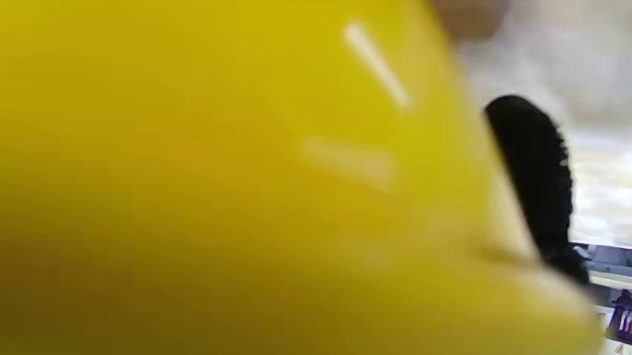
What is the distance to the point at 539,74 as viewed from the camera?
0.089 meters

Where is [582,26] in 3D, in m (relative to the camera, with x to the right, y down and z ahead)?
(0.046, -0.026, 0.070)

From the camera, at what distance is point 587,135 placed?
0.116 m

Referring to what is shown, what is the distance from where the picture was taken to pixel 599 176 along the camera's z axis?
0.504ft

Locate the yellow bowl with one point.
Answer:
(158, 157)

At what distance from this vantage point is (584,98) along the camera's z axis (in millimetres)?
96

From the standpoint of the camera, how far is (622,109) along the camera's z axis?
3.81 inches

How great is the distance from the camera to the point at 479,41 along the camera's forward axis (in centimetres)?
8.4

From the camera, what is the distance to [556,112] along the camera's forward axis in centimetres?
10.6

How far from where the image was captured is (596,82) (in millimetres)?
87
